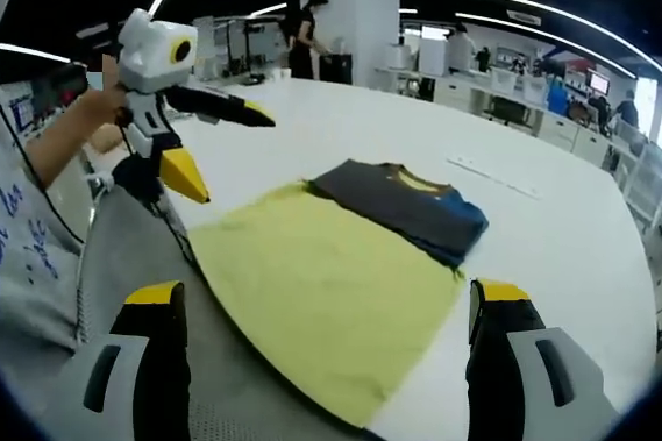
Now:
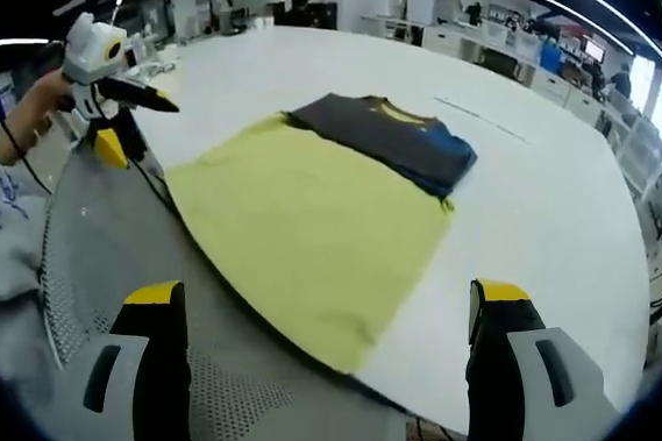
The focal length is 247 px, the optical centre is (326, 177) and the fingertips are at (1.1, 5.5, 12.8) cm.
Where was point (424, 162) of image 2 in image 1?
[437, 232]
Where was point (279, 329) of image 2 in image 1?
[297, 385]
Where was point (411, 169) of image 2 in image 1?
[425, 240]
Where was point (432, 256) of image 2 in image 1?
[442, 323]
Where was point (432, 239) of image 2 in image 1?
[443, 307]
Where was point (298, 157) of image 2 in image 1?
[318, 227]
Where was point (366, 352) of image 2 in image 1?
[379, 408]
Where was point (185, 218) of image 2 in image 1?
[211, 282]
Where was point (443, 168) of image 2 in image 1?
[456, 237]
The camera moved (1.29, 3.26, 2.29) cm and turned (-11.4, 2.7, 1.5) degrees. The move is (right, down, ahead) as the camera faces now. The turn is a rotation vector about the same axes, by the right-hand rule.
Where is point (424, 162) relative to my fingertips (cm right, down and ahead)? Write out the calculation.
Match in image 1: (437, 232)
Lens distortion: too large to triangulate
Depth: about 34.8 cm
Right of the camera: about 14.5 cm
Down from the camera: about -2.3 cm
Offset = (right, down, depth) - fingertips = (14.5, -2.3, 34.8) - (1.1, 5.5, 12.8) = (13.4, -7.8, 22.0) cm
Between the fingers? no
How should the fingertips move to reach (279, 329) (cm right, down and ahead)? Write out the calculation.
Match in image 1: (297, 385)
Lens distortion: too large to triangulate
Depth: about 18.7 cm
Right of the camera: about -4.2 cm
Down from the camera: about 13.6 cm
Offset = (right, down, depth) - fingertips = (-4.2, 13.6, 18.7) - (1.1, 5.5, 12.8) = (-5.3, 8.1, 5.9) cm
Between the fingers? no
